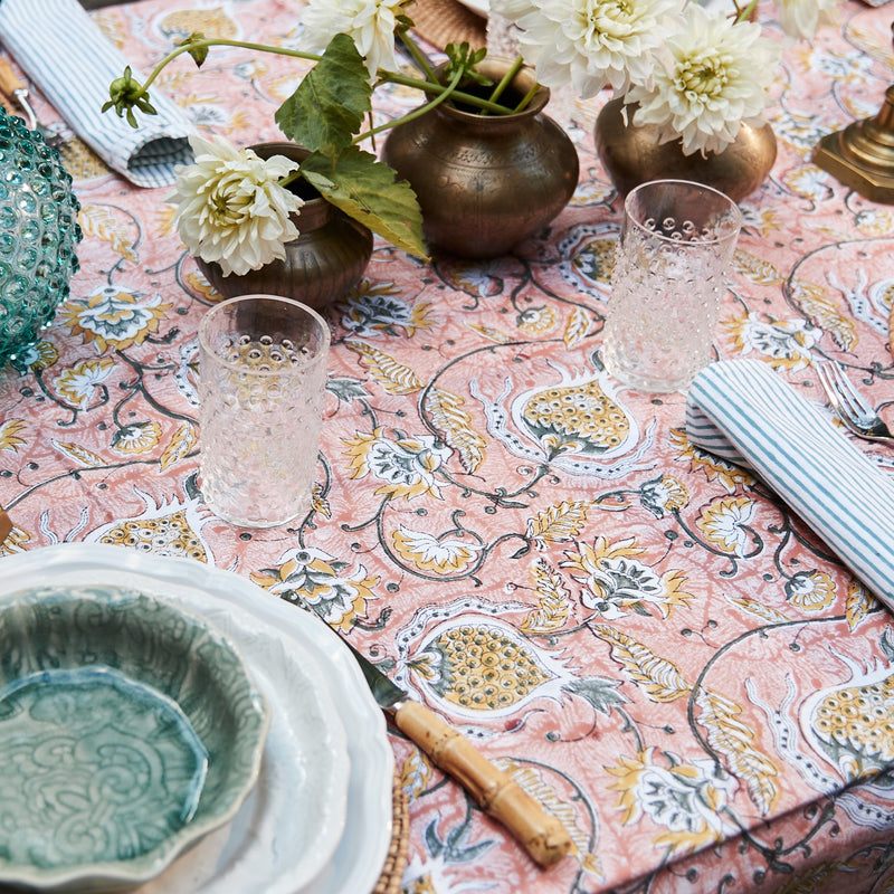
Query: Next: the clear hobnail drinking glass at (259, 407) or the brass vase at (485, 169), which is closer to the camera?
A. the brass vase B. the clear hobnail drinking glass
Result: B
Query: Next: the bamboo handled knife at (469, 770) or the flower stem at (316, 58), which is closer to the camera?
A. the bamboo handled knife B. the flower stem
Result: A
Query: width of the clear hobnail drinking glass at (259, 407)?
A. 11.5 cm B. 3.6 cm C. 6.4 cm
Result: C
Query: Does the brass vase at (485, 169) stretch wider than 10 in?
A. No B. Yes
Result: A
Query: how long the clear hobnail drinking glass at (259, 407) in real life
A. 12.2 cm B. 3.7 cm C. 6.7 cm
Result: A
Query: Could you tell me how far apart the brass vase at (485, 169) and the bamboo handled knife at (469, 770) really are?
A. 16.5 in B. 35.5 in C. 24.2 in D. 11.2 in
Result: A
